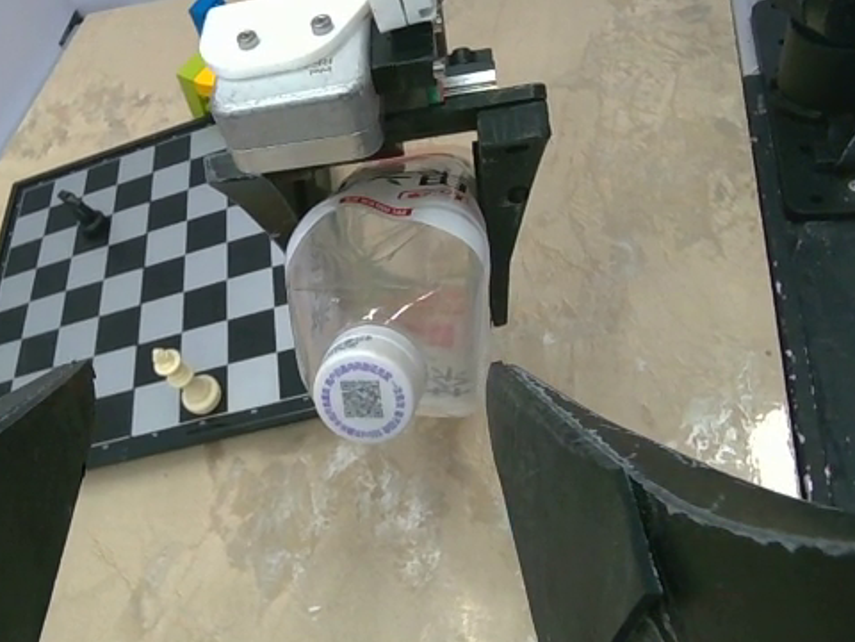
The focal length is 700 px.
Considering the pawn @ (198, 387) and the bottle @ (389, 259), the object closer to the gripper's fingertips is the bottle.
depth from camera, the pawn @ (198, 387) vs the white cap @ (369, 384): farther
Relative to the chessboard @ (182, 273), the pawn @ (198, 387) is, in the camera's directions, 3 centimeters right, 7 centimeters down and 9 centimeters back.
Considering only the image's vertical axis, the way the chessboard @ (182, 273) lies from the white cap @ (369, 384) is up.
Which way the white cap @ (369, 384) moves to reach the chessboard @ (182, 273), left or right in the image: left.
